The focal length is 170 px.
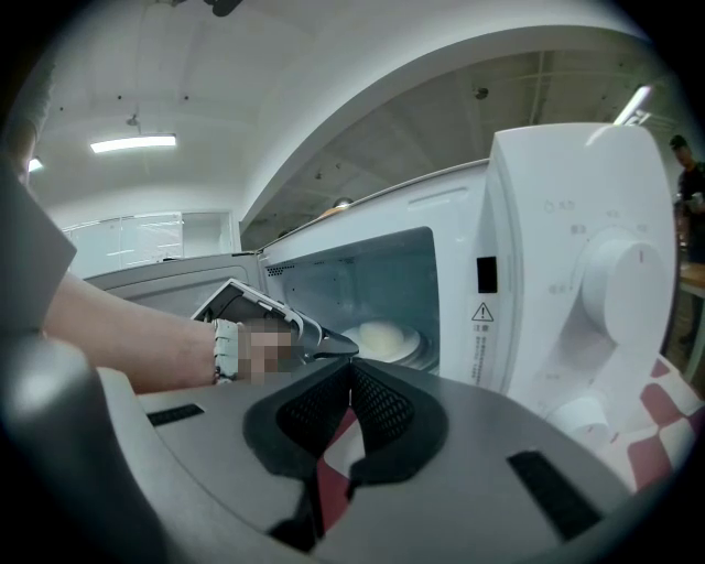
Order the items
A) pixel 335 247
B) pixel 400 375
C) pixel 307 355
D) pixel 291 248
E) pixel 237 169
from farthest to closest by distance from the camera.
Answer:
pixel 237 169, pixel 291 248, pixel 335 247, pixel 307 355, pixel 400 375

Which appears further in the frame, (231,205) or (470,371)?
(231,205)

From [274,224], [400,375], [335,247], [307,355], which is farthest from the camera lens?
[274,224]

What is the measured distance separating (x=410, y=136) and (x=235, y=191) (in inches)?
135.96

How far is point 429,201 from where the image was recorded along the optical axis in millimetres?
98

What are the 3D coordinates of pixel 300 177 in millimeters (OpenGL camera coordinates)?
(-1151, 2220, -3116)

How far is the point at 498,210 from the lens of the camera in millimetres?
69

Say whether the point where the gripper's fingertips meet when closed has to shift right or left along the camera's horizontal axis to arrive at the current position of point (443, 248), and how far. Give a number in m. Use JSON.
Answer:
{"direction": "right", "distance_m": 0.065}

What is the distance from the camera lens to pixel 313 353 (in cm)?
14.2

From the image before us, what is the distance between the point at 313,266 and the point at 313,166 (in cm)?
344.8

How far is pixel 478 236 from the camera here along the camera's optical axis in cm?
8.4

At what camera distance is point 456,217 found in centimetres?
9.0

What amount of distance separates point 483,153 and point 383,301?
4722 mm

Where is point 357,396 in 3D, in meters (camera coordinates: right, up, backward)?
(0.002, -0.072, -0.093)

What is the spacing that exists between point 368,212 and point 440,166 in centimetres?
478.7

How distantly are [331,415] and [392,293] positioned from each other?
357 mm

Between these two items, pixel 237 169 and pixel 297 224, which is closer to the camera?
pixel 237 169

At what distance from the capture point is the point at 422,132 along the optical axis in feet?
7.585

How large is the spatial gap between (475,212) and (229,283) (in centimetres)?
19.7

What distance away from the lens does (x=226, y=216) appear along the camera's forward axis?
2.654 meters

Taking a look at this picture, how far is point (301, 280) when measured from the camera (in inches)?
13.76

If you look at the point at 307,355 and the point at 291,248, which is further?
the point at 291,248

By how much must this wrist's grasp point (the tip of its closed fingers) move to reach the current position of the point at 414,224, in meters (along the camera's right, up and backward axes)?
(0.049, 0.093, -0.001)

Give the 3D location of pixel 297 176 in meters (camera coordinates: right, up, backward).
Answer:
(-1.186, 2.222, -3.071)

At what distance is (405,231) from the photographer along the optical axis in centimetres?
11.4

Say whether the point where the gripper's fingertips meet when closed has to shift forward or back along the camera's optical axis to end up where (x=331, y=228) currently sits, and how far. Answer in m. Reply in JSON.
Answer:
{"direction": "forward", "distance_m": 0.051}

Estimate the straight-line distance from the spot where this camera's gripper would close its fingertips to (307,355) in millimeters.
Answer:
47
